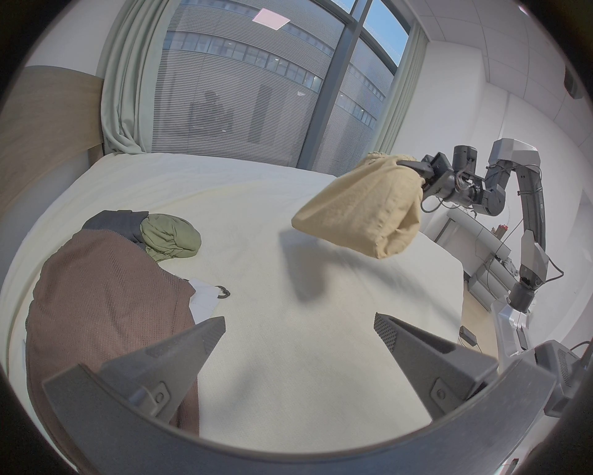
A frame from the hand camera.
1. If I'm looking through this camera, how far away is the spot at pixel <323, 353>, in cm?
about 20.5 centimeters
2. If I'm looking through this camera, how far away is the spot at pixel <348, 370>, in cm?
about 18.9 centimeters
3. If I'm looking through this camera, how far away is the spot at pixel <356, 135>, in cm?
about 152.6 centimeters
